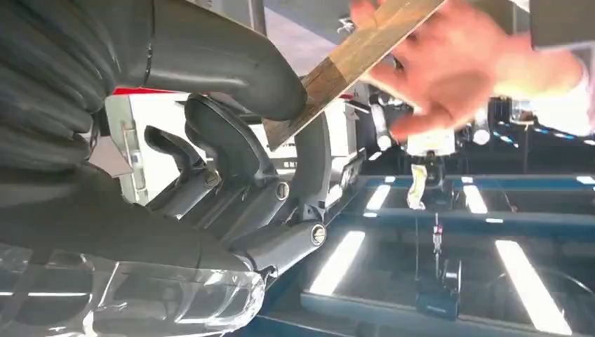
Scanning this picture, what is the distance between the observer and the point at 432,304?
6.579 ft

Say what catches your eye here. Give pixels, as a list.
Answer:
- thin brown card (351, 55)

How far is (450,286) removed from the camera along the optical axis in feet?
6.652

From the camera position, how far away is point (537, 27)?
0.694 ft

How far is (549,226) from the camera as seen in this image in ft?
12.479

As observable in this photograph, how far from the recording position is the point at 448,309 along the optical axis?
1.961 m

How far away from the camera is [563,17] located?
0.677ft

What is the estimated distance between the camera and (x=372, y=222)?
4894mm

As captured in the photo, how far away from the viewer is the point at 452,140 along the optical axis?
189.9 cm
